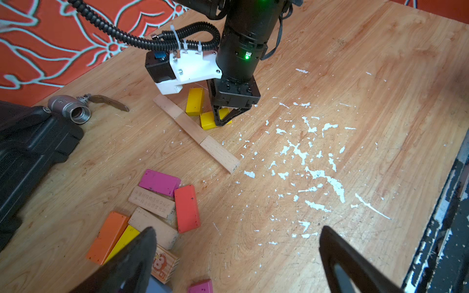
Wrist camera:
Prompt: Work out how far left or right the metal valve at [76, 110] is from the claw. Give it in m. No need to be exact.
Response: I'd say 0.33 meters left.

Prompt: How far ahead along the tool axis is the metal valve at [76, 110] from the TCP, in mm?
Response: The metal valve at [76, 110]: 268 millimeters.

